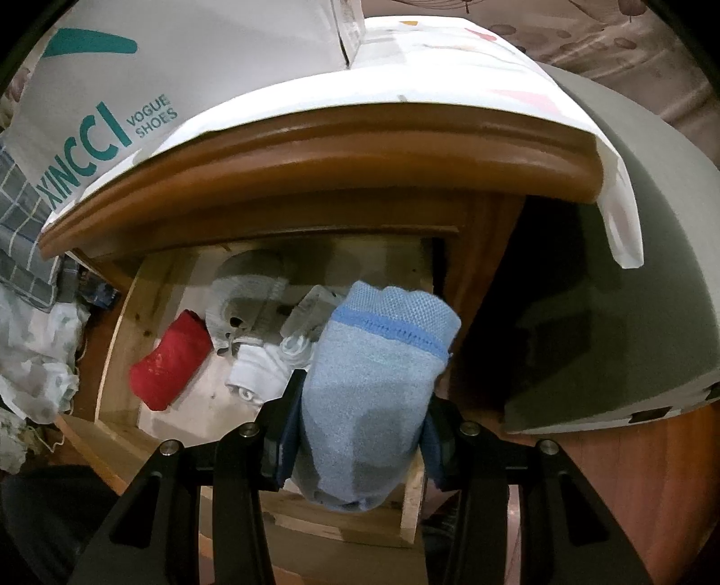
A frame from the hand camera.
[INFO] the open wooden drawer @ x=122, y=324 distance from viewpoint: 25.7 cm.
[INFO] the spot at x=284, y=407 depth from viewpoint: 9.1 cm.
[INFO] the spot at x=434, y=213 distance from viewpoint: 13.0 cm.
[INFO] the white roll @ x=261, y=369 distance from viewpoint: 22.9 cm.
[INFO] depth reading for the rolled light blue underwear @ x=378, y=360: 9.5 cm.
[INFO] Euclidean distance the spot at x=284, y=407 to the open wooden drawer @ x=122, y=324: 32.2 cm.
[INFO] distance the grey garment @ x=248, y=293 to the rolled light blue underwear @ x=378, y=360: 19.7 cm.
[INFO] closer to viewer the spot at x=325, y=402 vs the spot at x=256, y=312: The spot at x=325, y=402.
